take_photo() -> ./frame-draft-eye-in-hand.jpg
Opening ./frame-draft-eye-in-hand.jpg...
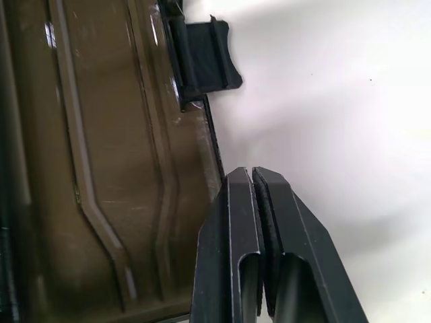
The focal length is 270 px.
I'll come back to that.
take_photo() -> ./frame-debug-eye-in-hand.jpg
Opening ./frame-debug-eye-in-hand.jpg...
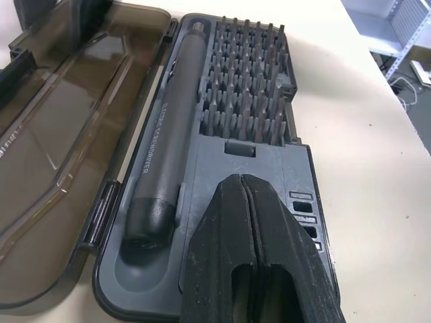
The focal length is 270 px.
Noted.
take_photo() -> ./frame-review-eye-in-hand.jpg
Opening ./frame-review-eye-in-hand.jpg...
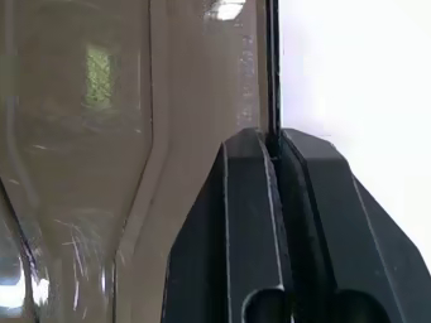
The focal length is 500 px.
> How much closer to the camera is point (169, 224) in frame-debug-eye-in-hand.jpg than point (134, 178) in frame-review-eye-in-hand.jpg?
27 mm
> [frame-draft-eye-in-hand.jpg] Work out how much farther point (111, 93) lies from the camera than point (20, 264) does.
22 mm
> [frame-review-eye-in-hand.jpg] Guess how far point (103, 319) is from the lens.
118 mm
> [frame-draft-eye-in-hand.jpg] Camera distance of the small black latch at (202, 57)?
117 mm
